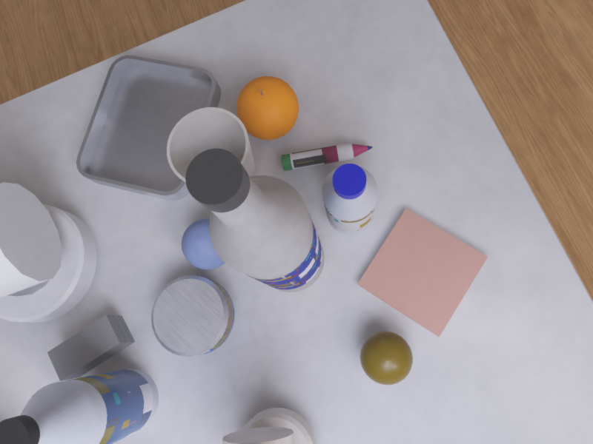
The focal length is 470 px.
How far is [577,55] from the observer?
138.0 cm

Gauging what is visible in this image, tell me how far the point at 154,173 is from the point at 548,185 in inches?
45.18

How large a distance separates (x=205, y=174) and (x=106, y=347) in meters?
0.339

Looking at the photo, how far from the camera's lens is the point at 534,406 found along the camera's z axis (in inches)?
18.41

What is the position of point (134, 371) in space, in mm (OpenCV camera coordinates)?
(-175, 162, 505)

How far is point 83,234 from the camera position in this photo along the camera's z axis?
0.539 meters

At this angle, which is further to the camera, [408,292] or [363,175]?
[408,292]

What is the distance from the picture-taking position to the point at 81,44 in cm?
159.5

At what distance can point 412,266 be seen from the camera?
504mm

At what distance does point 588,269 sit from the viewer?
1.248 meters

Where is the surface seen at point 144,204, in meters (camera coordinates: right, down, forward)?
(-0.183, -0.021, 0.565)

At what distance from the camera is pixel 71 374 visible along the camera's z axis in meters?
0.498

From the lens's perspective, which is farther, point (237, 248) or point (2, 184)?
point (2, 184)

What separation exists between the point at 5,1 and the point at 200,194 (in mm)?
1912

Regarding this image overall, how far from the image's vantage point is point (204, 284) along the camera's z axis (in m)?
0.499

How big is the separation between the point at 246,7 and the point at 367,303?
1.330 feet

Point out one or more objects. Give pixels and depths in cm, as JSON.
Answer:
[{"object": "marker", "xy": [322, 155], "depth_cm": 53.2}, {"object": "ball", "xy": [386, 357], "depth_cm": 44.4}, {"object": "block", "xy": [90, 347], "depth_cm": 49.8}, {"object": "tile", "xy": [422, 271], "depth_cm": 50.1}]
